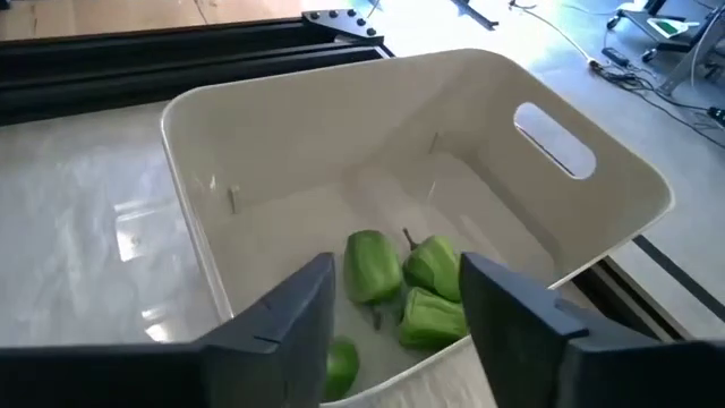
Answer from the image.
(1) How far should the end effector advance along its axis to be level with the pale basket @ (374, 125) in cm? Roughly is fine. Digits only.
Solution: 13
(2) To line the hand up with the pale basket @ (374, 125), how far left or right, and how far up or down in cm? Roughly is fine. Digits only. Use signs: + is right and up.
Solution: [-1, 2]
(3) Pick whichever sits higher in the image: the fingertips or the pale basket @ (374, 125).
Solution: the pale basket @ (374, 125)
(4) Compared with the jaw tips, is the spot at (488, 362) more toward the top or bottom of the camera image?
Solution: bottom
